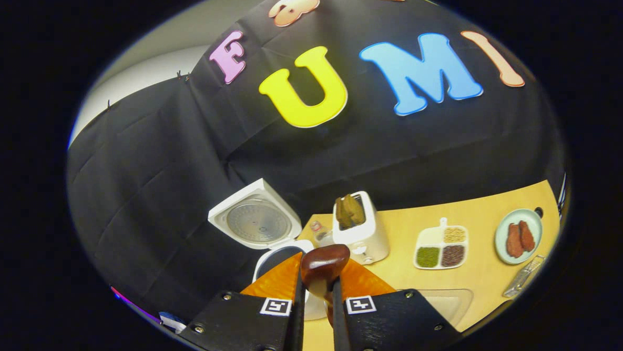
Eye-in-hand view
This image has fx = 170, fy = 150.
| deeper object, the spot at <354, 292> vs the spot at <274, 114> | The spot at <274, 114>. |
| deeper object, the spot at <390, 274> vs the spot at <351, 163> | The spot at <351, 163>. |
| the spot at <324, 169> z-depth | 68.5 cm. |
